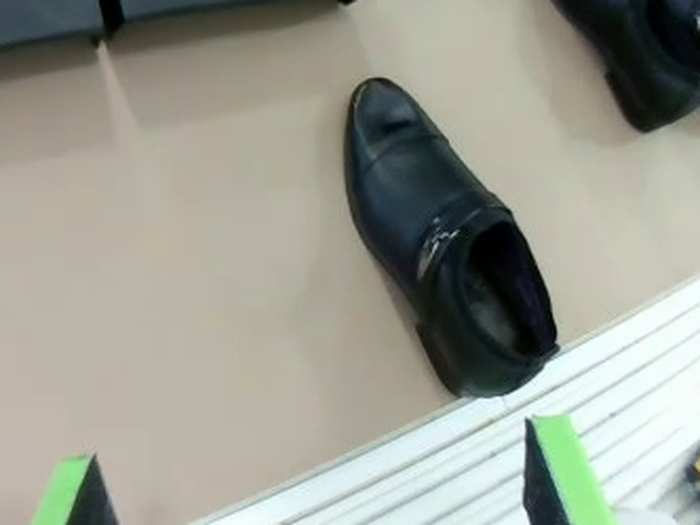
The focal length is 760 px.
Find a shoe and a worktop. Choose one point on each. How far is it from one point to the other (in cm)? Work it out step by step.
Shoe: pixel (439, 239), depth ≈ 53.3 cm
Worktop: pixel (49, 292), depth ≈ 51.1 cm
Offset in the image plane ≈ 27.5 cm
Depth offset = 53.3 - 51.1 = 2.2 cm
Distance = √(offset in the image plane² + depth offset²) = √(27.5² + 2.2²) = 27.6 cm
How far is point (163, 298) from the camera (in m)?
0.536
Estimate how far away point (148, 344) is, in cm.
52.2
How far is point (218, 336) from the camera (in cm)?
54.0
